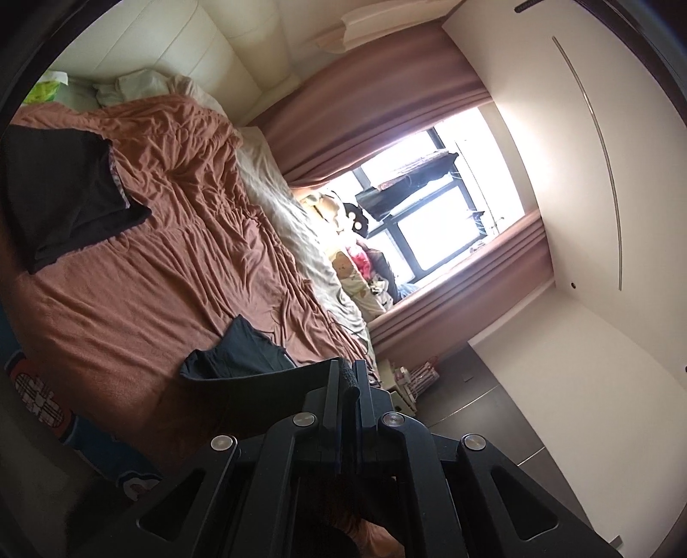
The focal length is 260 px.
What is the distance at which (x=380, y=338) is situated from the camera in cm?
214.6

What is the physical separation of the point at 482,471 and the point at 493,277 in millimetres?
2295

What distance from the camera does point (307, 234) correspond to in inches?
54.77

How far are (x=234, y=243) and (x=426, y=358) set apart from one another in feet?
6.437

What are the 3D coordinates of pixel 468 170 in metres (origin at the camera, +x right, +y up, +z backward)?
(1.235, 1.275, -2.220)

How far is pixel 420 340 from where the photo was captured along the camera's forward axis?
7.152 feet

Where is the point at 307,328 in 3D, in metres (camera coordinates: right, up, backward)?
(-0.137, -0.110, -0.950)

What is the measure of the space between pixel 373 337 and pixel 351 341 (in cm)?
84.7

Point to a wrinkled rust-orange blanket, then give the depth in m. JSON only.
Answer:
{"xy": [171, 240], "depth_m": 0.504}

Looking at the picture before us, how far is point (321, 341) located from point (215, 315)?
0.510m

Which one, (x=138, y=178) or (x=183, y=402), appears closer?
(x=183, y=402)

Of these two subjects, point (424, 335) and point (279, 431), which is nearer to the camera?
point (279, 431)

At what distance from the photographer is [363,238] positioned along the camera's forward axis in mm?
2254

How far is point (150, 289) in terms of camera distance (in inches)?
14.91

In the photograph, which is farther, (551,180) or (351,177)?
(351,177)

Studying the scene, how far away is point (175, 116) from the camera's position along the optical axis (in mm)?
513

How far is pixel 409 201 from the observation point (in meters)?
2.558

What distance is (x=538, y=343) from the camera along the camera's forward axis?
181.8cm

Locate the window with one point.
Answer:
(438, 227)
